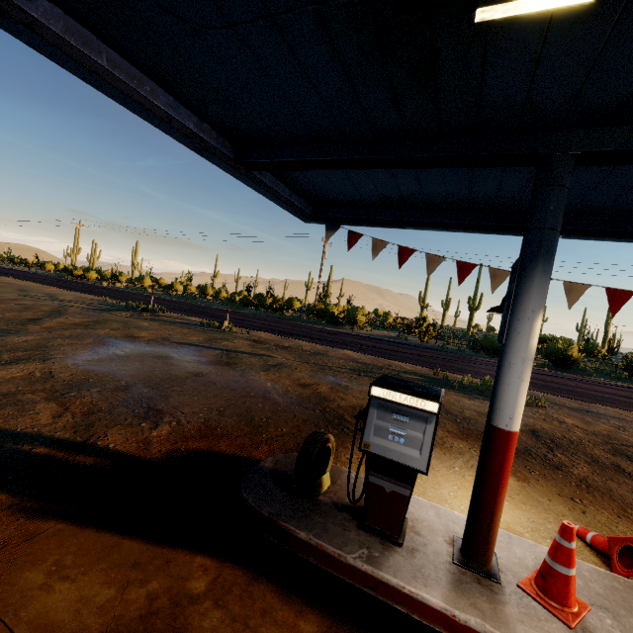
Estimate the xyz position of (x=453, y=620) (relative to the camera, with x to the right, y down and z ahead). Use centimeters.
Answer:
(109, 242, 252)

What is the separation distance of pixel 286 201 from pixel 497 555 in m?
5.47

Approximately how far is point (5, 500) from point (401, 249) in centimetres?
604

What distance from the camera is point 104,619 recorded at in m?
2.25

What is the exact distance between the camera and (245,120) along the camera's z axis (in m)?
3.50

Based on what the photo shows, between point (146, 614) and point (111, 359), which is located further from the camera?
point (111, 359)

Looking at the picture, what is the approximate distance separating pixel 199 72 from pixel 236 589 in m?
4.47

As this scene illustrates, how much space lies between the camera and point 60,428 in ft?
15.2

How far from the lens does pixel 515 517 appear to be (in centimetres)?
423

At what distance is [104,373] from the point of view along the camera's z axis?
7.30 m

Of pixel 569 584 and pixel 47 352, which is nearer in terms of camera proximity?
pixel 569 584

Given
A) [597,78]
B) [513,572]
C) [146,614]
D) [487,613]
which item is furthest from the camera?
[513,572]

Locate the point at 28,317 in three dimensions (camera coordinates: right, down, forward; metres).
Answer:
(-11.31, 0.06, 12.41)

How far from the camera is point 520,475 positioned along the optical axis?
5.34 m

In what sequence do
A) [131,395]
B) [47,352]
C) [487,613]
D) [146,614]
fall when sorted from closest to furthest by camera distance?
1. [146,614]
2. [487,613]
3. [131,395]
4. [47,352]

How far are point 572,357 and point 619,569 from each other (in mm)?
20845

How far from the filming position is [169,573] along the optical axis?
2680 millimetres

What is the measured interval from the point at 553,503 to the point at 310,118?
20.1 ft

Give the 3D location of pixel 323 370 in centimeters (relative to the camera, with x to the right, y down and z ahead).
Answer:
(25, 180, 1055)

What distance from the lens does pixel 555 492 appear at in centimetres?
500

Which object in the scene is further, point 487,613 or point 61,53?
point 487,613

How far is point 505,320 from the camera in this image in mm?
2926

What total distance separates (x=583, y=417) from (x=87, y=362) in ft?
44.7
